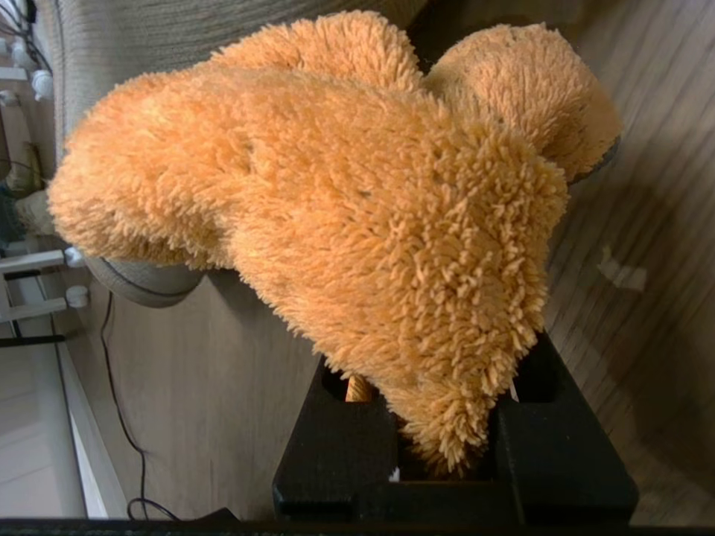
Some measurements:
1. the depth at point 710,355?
0.131 m.
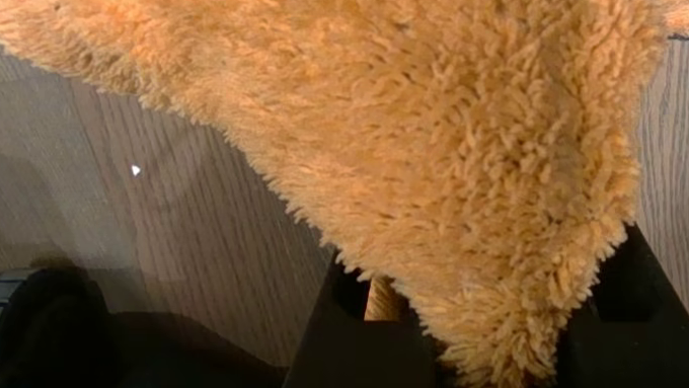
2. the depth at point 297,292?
0.527 m.
